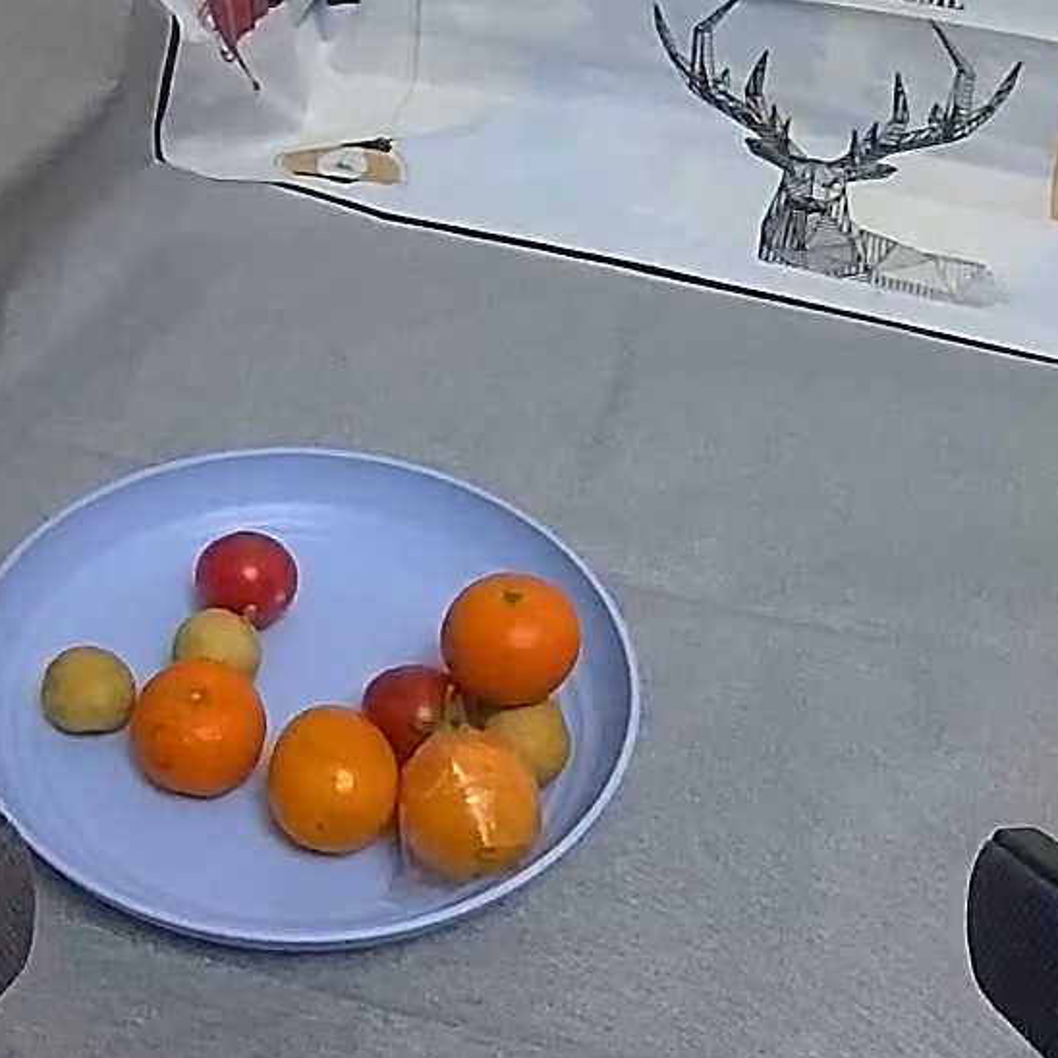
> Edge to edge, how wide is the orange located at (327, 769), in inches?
Around 1.4 inches, I'd say.
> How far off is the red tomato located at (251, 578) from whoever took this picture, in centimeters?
The depth is 43.7 centimeters.
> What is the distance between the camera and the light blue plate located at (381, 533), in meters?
Roughly 0.476 meters from the viewpoint.
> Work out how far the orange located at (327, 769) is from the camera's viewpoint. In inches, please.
I'd estimate 14.6 inches.
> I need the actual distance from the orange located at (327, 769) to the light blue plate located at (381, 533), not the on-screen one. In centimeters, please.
Roughly 12.0 centimeters.
